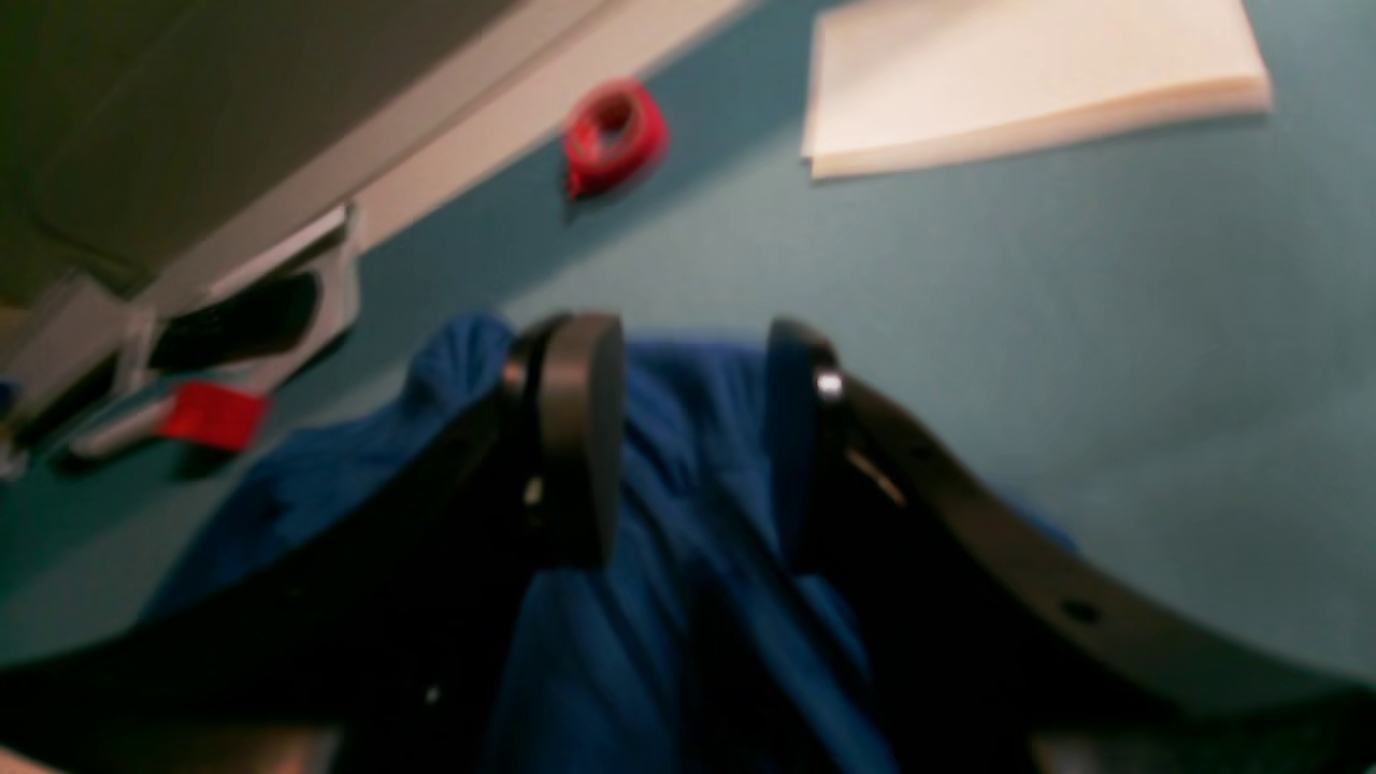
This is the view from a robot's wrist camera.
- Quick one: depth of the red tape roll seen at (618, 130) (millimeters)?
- The depth is 267mm.
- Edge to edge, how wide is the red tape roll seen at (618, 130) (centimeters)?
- Best guess: 4cm.
